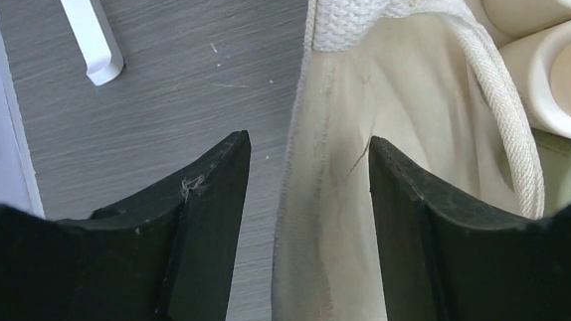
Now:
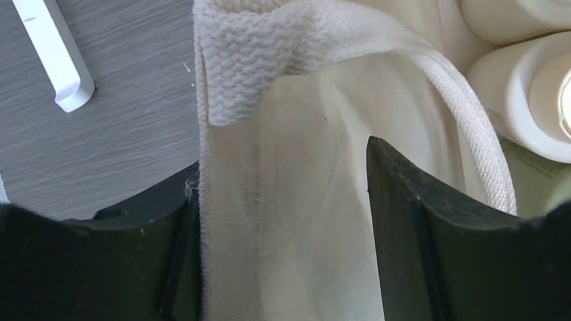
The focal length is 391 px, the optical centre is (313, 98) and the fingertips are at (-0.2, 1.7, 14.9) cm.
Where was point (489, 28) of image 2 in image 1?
[511, 18]
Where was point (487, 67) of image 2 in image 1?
[507, 57]
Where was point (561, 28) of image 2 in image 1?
out of view
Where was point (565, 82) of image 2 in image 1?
out of view
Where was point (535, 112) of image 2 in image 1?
[557, 94]
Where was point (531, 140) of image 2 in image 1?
[552, 122]
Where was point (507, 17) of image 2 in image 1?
[530, 5]
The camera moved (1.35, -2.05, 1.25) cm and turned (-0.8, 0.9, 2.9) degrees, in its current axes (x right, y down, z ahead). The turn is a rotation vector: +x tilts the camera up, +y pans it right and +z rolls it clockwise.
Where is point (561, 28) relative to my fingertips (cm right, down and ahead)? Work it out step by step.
Match in image 1: out of view, so can't triangulate
Estimated depth: about 20.3 cm
Right of the camera: about 13.1 cm
Down from the camera: about -3.7 cm
Offset = (right, down, depth) - fingertips = (13.1, -3.7, 20.3) - (-0.2, 1.7, 14.9) = (13.3, -5.4, 5.4) cm
Between the fingers? no
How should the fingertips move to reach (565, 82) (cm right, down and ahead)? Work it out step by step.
Match in image 1: out of view, so can't triangulate
Estimated depth: about 17.2 cm
Right of the camera: about 11.3 cm
Down from the camera: about -0.7 cm
Offset = (right, down, depth) - fingertips = (11.3, -0.7, 17.2) - (-0.2, 1.7, 14.9) = (11.5, -2.4, 2.3) cm
Between the fingers? no
